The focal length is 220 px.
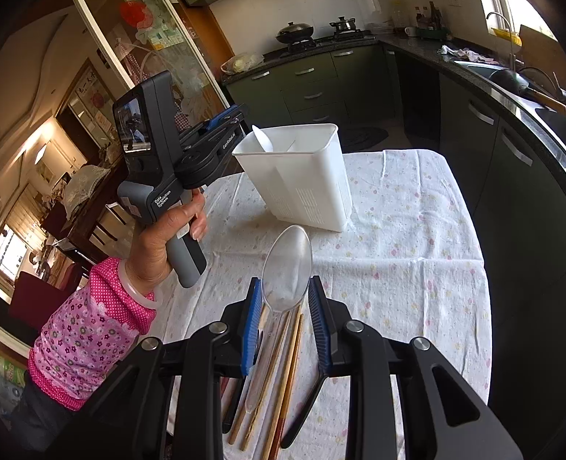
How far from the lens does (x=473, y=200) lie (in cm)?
60.2

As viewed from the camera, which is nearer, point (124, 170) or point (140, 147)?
point (140, 147)

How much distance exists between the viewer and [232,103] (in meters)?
1.675

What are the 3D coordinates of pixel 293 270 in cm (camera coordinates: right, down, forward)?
(0.6, 2.3, 12.9)

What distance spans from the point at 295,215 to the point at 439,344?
0.949 ft

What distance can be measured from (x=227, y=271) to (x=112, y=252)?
8.829 ft

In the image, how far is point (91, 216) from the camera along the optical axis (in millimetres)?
1271

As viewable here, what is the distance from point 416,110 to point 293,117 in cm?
104.9

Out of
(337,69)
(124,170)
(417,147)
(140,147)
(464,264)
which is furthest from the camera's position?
(124,170)

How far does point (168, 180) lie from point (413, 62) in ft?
4.023

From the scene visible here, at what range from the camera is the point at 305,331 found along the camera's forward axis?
0.900 ft

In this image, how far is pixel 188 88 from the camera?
46.56 inches

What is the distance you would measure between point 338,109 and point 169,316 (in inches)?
72.82

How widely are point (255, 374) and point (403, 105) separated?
166.0 centimetres

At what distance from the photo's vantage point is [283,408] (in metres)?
0.212

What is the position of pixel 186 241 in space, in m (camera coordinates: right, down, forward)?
(-0.102, 0.012, 0.223)

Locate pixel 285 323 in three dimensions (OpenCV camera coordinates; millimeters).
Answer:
(3, 128, 289)

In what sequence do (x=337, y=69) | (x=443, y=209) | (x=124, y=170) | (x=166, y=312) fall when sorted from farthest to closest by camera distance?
(x=124, y=170) → (x=337, y=69) → (x=166, y=312) → (x=443, y=209)

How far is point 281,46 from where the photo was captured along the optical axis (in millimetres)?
1614

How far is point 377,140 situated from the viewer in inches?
62.41

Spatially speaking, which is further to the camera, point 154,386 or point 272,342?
point 272,342

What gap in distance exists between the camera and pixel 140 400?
4.2cm

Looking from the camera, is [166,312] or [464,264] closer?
[464,264]
